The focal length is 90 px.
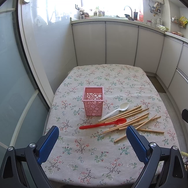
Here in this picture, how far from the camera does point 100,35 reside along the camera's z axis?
91.7 cm

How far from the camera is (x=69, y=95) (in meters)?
0.464

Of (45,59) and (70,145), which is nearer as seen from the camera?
(70,145)

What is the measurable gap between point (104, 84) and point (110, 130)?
29.7cm

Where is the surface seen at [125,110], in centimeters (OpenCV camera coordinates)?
(14.5, 7.1, 38.4)

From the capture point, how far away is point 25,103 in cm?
25.4

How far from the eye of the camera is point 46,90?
1.226ft

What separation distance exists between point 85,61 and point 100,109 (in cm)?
100.1

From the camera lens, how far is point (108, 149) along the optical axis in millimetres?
263

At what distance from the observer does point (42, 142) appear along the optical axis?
6.8 centimetres

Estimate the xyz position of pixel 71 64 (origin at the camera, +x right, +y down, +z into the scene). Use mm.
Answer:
(-269, -357, 1010)

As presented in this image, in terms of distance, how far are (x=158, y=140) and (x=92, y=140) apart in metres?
0.278

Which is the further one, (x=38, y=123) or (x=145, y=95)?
(x=145, y=95)

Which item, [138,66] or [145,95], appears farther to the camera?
[138,66]

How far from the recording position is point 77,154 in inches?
9.83

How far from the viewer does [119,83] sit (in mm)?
542

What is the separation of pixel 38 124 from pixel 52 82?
0.383 m
